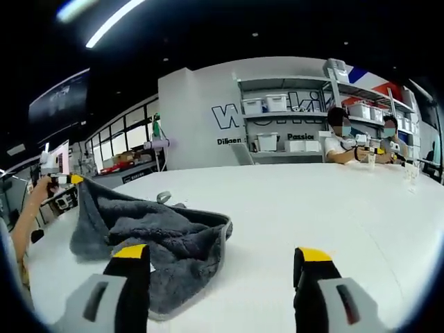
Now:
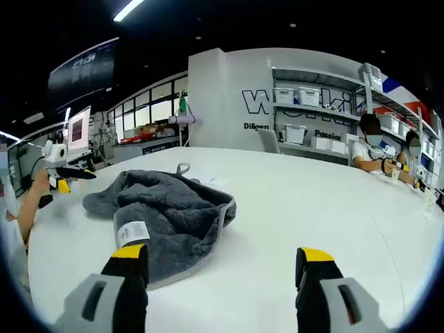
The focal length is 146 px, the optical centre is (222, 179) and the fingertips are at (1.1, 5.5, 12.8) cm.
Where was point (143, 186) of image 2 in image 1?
[132, 219]
